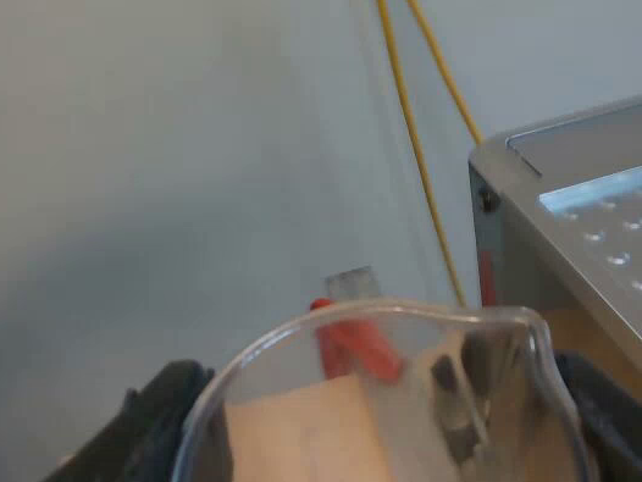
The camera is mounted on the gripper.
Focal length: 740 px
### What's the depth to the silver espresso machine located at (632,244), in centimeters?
30.1cm

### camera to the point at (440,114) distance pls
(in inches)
44.3in

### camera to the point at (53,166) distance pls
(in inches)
40.7in

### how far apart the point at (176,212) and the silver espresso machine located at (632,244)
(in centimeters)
87.4cm

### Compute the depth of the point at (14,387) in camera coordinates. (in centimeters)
117.3cm

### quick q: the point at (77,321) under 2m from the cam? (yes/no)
yes

